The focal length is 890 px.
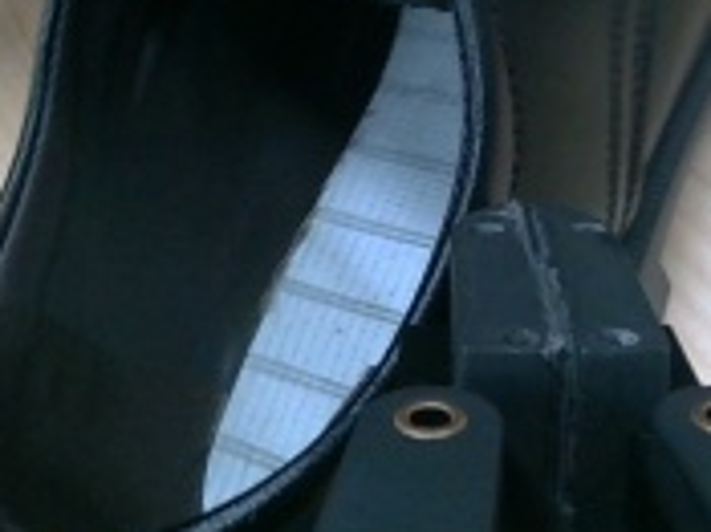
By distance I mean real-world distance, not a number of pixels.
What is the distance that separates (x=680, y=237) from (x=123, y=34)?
0.115 meters

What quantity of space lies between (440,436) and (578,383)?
16 mm

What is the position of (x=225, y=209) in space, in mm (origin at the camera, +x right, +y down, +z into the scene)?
(-28, -13, 199)

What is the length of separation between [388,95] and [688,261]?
7.9 centimetres

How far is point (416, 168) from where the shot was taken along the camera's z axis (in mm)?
197

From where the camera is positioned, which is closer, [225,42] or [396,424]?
[396,424]

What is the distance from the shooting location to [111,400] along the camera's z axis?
0.614 ft

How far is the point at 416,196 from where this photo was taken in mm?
195

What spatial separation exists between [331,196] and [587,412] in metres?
0.134

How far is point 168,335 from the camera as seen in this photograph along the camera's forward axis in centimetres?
19.6

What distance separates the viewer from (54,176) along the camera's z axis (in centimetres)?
17.4

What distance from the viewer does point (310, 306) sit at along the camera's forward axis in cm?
19.9

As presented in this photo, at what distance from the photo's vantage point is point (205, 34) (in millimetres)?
181

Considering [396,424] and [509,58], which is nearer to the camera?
[396,424]

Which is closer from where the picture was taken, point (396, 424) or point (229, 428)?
point (396, 424)

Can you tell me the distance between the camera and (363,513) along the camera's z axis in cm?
6.2

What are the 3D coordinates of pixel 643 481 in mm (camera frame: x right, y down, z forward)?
(25, 18, 74)
